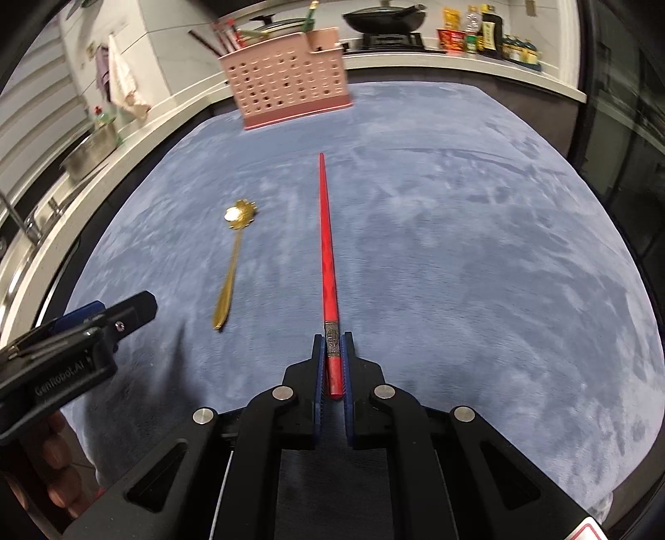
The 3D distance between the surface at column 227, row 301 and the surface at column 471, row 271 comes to 16.1 cm.
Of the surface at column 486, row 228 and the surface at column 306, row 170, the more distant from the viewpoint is the surface at column 306, row 170.
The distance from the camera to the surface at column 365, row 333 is 13.7 cm.
